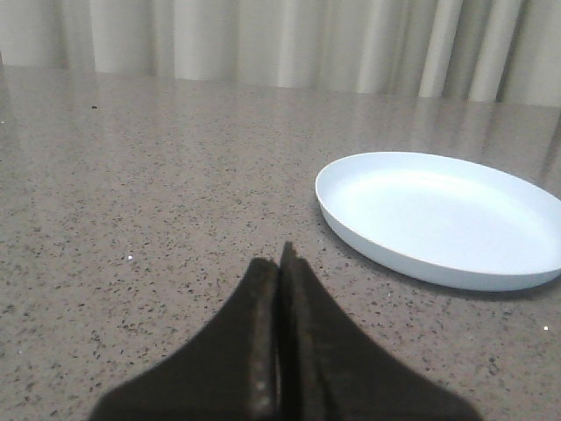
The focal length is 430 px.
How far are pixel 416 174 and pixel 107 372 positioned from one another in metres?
0.30

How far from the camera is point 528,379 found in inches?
7.62

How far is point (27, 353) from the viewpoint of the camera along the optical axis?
7.42 inches

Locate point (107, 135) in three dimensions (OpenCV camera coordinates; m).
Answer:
(-0.180, -0.057, 0.447)

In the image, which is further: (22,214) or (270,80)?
(270,80)

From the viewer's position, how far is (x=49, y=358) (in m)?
0.19

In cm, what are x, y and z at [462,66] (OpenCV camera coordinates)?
(29.9, -20.6, 71.6)

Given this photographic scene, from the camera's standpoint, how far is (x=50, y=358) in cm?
18.7

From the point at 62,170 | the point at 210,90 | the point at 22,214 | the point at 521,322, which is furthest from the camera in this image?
the point at 210,90

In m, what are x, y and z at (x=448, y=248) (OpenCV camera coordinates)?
(0.112, 0.039, 0.289)

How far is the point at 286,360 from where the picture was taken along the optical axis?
0.10 metres

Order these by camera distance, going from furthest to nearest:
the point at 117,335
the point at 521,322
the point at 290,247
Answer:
1. the point at 521,322
2. the point at 117,335
3. the point at 290,247

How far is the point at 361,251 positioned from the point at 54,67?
2.249ft

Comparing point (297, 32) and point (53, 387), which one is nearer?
point (53, 387)

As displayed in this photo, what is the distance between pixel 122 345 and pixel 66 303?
0.04 m

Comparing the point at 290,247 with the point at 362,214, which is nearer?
the point at 290,247

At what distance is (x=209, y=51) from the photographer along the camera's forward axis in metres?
0.70

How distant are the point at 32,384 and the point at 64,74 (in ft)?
2.07

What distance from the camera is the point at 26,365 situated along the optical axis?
0.18m

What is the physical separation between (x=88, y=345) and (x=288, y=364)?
0.14 metres

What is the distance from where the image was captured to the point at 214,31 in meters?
0.69

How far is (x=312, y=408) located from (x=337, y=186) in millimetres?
288

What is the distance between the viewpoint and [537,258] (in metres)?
0.29
